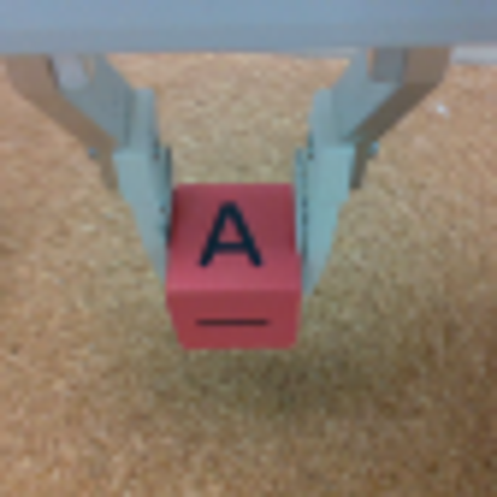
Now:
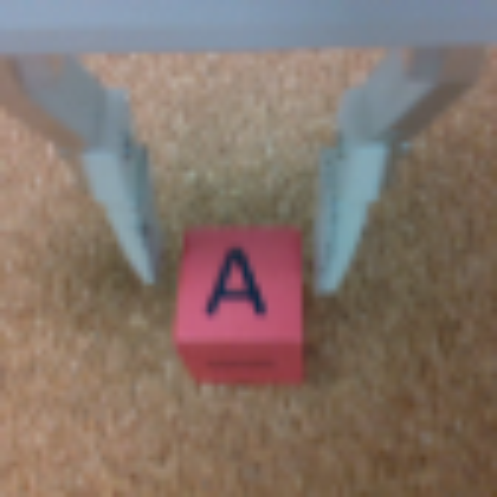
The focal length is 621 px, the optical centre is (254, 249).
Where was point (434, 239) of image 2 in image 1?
[456, 268]
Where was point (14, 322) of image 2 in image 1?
[137, 274]
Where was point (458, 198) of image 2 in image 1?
[480, 242]
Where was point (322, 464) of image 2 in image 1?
[342, 409]
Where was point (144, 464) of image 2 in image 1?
[215, 385]
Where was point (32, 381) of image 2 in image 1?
[144, 316]
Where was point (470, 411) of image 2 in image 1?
[458, 392]
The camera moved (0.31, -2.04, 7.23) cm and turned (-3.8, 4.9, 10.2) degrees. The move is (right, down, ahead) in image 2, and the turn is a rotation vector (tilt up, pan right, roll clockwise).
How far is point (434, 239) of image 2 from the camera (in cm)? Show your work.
Match in image 1: (456, 268)
Lens distortion: small
With the camera's turn undone = (456, 268) rotated by (3.8, -4.9, -10.2) degrees = (396, 196)
Shift in y = 196 - 239 = -43 px
Pixels from centre = 196 - 249 = -53 px
Depth = (focal length * move down - pixels from centre * move ahead) / shift = (621 * (-2.04) - (-53) * 7.23) / (-43) = (-1266.84 - (-383.19)) / (-43) = -883.65 / (-43) = 20.6 cm
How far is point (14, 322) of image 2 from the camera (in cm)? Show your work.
Match in image 1: (137, 274)
Lens distortion: small
With the camera's turn undone = (137, 274) rotated by (3.8, -4.9, -10.2) degrees = (84, 259)
Shift in x = 84 - 14 = 70 px
Pixels from centre = 84 - 254 = -170 px
Depth = (focal length * move right - pixels from centre * move ahead) / shift = (621 * 0.31 - (-170) * 7.23) / 70 = (192.51 - (-1229.1)) / 70 = 1421.61 / 70 = 20.3 cm
